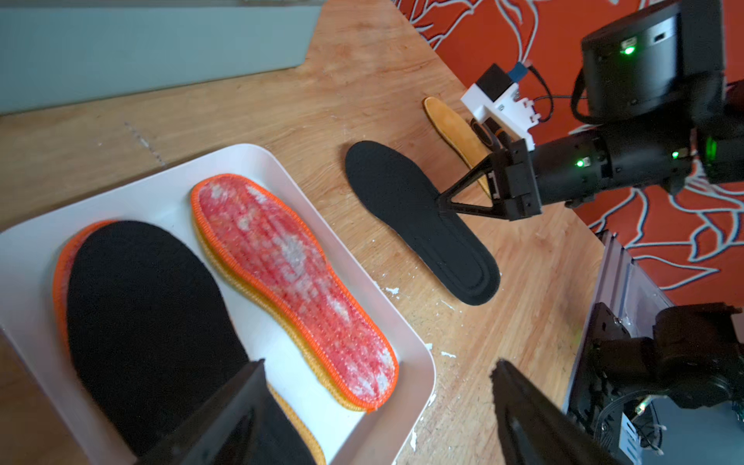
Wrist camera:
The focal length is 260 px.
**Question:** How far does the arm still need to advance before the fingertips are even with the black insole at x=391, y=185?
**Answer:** About 26.7 cm, forward only.

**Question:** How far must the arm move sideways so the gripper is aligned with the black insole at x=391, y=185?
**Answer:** Probably 2.0 cm to the right.

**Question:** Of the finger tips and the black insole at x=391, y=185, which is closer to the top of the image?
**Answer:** The black insole at x=391, y=185 is closer to the top edge than the finger tips.

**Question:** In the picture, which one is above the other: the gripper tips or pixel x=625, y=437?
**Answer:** In the picture, the gripper tips are above pixel x=625, y=437.

